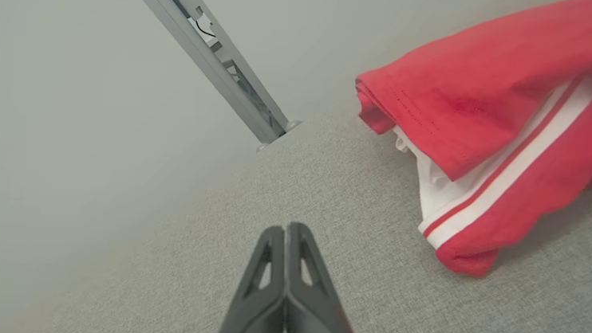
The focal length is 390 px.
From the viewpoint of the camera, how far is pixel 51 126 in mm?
729

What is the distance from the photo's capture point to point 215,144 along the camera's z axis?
78.1 cm

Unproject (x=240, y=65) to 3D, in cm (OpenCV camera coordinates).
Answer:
(-10.2, -18.2, 72.9)

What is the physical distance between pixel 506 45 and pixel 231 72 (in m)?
0.58

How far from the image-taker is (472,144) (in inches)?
8.00

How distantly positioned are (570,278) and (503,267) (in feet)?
0.09

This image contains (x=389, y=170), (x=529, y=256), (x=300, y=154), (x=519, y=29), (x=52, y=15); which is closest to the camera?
(x=529, y=256)

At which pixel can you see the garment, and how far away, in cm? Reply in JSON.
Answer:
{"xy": [552, 90], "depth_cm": 20.3}

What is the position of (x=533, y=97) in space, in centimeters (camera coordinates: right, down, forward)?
(11.6, -3.4, 19.9)

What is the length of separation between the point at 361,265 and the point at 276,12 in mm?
559

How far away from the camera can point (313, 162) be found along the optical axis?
0.37 meters

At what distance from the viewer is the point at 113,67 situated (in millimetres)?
701

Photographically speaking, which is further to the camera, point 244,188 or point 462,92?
point 244,188

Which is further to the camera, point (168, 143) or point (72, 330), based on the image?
point (168, 143)

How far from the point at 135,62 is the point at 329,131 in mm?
459

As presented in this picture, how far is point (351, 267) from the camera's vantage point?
25.1 cm

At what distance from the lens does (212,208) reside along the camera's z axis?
0.43m

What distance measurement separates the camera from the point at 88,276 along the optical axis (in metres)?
0.50
